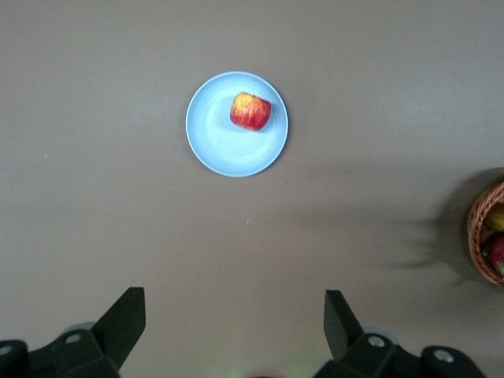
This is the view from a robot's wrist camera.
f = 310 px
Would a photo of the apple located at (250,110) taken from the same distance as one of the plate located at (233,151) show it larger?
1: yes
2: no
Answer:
2
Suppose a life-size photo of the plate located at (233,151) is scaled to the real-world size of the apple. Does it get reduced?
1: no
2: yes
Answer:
2
